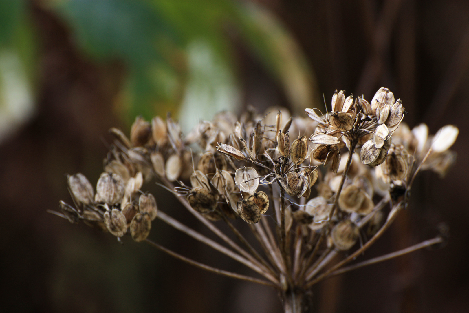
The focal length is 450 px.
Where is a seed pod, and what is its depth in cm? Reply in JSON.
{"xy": [373, 153], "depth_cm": 11.4}
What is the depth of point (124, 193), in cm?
14.2
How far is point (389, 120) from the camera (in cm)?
11.5
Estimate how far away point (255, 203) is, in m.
0.120
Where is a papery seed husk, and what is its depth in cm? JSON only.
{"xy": [109, 188], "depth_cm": 13.5}
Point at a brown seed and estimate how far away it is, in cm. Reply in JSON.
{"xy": [344, 235], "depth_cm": 13.4}
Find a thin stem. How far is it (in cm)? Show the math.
Location: (210, 268)
Endpoints: (145, 240), (277, 287)
Size in pixels = sqrt((277 - 145)**2 + (287 - 240)**2) = 140 px
Real size ~ 4.2 cm
Distance = focal length * real size / size in pixels = 450 * 4.2 / 140 = 13.5 cm
